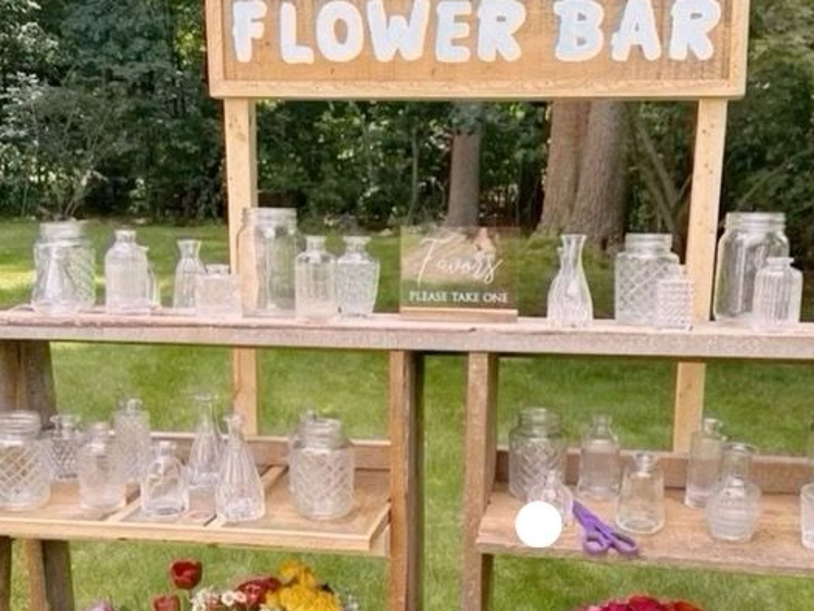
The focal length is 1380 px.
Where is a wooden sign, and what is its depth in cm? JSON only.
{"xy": [479, 33], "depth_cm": 232.5}
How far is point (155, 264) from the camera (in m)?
2.49
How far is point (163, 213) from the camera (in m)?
2.45
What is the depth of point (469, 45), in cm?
234.4
